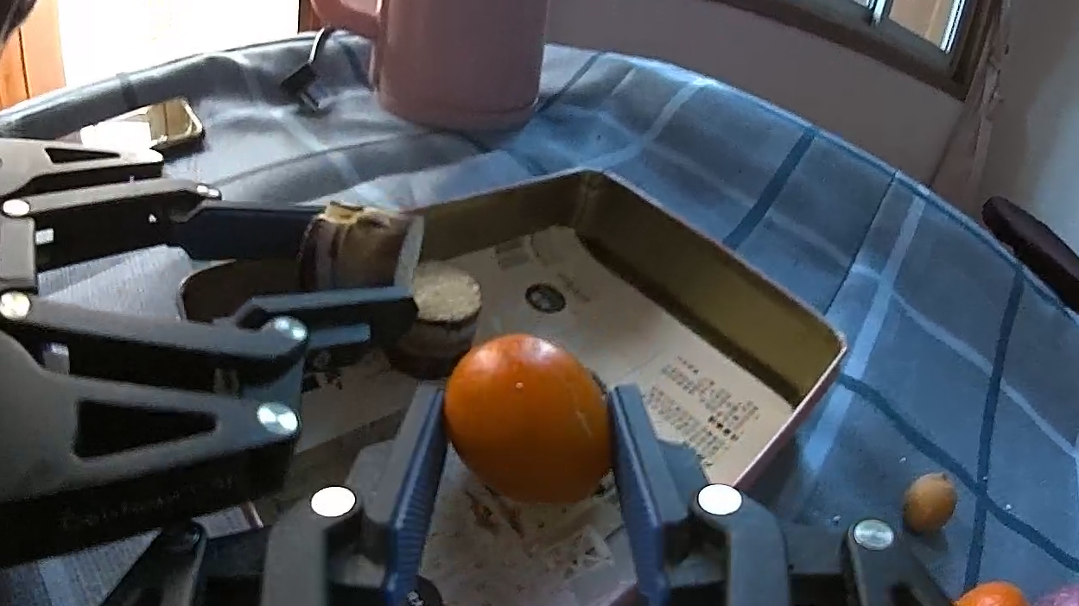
Question: Looking at the picture, what's the actual width of the orange @ x=525, y=409? [cm] Just the number.
Answer: 3.4

Question: Need depth of the tan round fruit @ x=928, y=503 from the camera. [cm] Just the number.
Answer: 14.9

Question: Range to the orange @ x=525, y=409? [cm] Just the number.
Answer: 10.3

